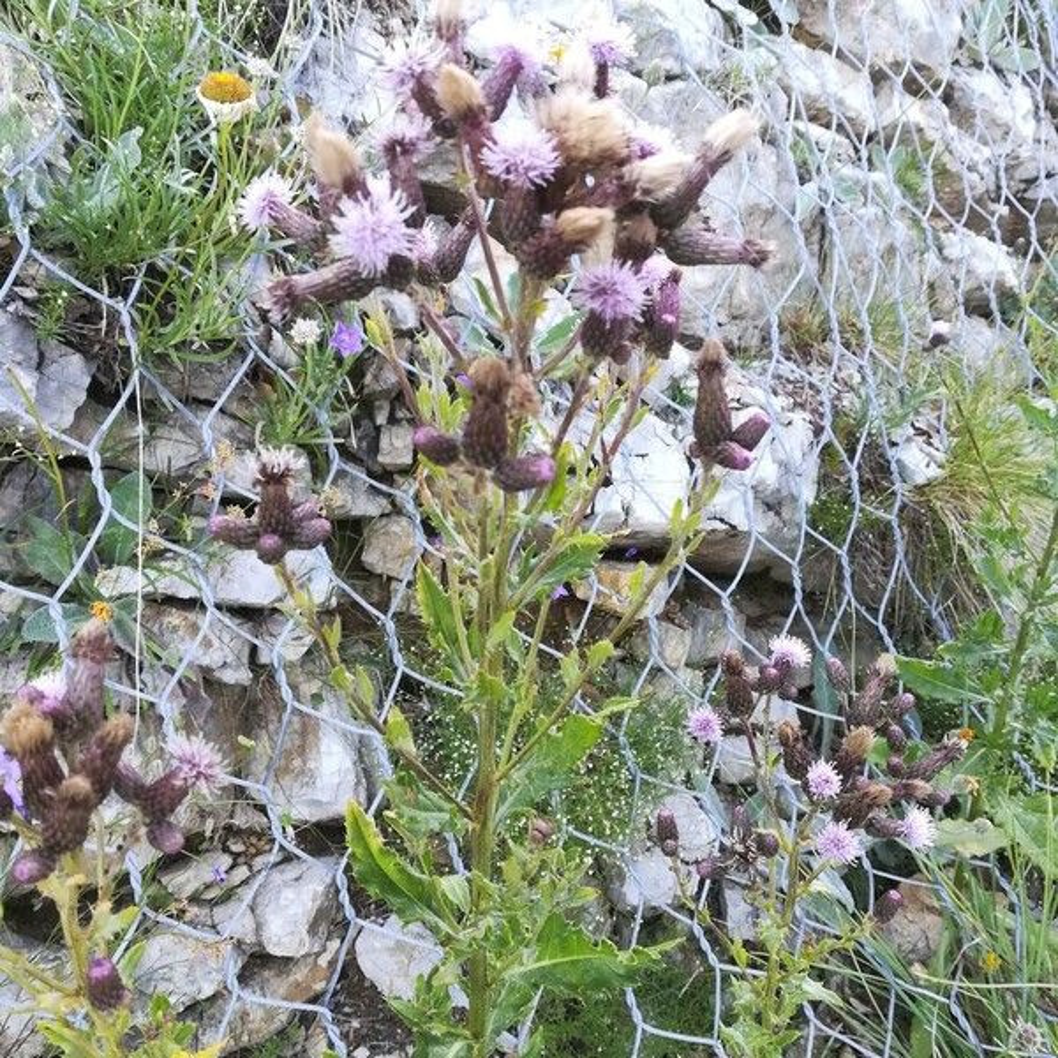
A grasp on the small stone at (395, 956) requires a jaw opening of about 2.8 cm.
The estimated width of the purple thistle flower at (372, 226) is 2.1 cm.
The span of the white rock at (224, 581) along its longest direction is 8.8 cm.
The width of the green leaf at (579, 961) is 1.8 cm.
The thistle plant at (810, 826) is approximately 8.8 cm in width.
